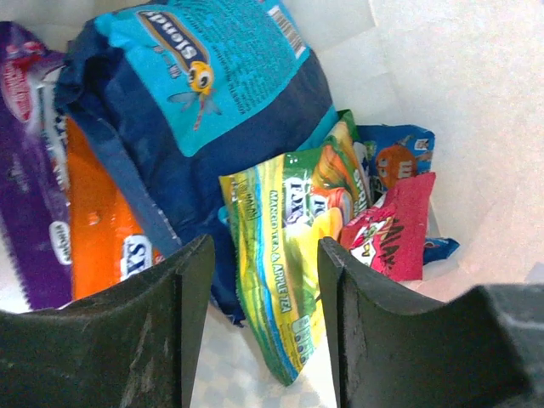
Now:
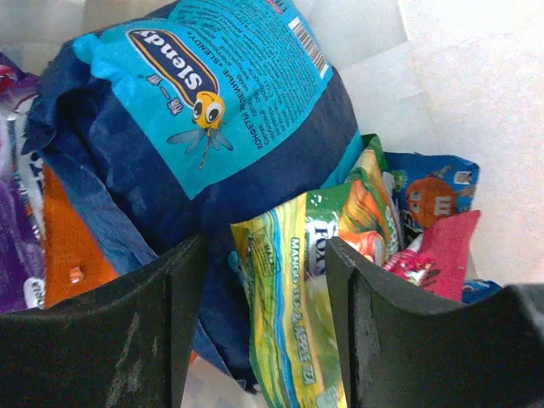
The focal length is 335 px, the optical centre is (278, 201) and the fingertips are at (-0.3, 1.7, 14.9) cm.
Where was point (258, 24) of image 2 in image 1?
[242, 10]
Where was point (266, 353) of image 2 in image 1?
[250, 287]
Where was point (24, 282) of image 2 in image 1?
[49, 225]
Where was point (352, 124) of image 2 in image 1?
[326, 99]
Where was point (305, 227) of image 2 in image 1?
[282, 183]
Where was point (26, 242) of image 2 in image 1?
[52, 190]
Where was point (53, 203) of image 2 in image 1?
[75, 155]
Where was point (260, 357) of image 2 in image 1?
[245, 290]
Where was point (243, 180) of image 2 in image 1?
[229, 140]
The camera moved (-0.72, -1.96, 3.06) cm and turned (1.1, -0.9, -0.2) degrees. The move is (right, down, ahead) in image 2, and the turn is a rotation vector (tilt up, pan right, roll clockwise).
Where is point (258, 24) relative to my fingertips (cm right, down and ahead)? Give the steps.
In image 1: (242, 10)
Lens distortion: small
With the camera's turn undone = (242, 10) rotated by (-1.1, 0.9, 0.2) degrees = (248, 19)
Shift in x = 248 − 258 = -10 px
Pixels from centre = 248 − 278 = -30 px
Depth = (focal length × move right − pixels from centre × move ahead) / shift = (335 × (-0.72) − (-30) × 3.06) / (-10) = (-241.2 − (-91.8)) / (-10) = -149.4 / (-10) = 14.9 cm
Right of the camera = (x − centre x) × depth / focal length = (258 − 278) × 14.9 / 335 = -0.9 cm
Down from the camera = (y − centre y) × depth / focal length = (24 − 201) × 14.9 / 335 = -7.9 cm
Offset = (right, down, depth) − fingertips = (-0.9, -7.9, 14.9) − (-0.3, 1.7, 14.9) = (-0.6, -9.6, 0.0) cm
Between the fingers? no
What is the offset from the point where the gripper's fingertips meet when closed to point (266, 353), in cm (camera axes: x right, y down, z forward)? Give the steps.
In image 1: (250, 287)
Lens distortion: small
With the camera's turn undone = (250, 287) rotated by (-1.1, 0.9, 0.2) degrees = (255, 294)
Shift in y = 294 − 353 = -59 px
Pixels from centre = 294 − 201 = 93 px
Depth = (focal length × move down − pixels from centre × move ahead) / shift = (335 × (-1.96) − 93 × 3.06) / (-59) = (-656.6 − 284.58) / (-59) = -941.18 / (-59) = 16.0 cm
Right of the camera = (x − centre x) × depth / focal length = (266 − 278) × 16.0 / 335 = -0.6 cm
Down from the camera = (y − centre y) × depth / focal length = (353 − 201) × 16.0 / 335 = 7.3 cm
Offset = (right, down, depth) − fingertips = (-0.6, 7.3, 16.0) − (-0.3, 1.7, 14.9) = (-0.3, 5.6, 1.1) cm
Between the fingers? no
